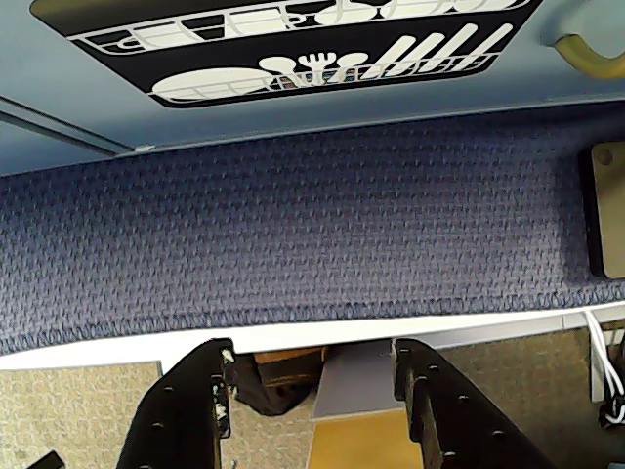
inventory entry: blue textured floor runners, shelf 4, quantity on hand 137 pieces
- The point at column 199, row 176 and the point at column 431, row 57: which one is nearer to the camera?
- the point at column 431, row 57
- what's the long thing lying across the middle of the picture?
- it's a dark blue woven mat.
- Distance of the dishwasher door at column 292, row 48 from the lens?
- 179 mm
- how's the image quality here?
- a bit grainy and soft
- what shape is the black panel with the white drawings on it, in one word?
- rectangular
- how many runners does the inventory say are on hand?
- the inventory lists 137 pieces on hand.
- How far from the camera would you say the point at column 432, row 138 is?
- 268 mm
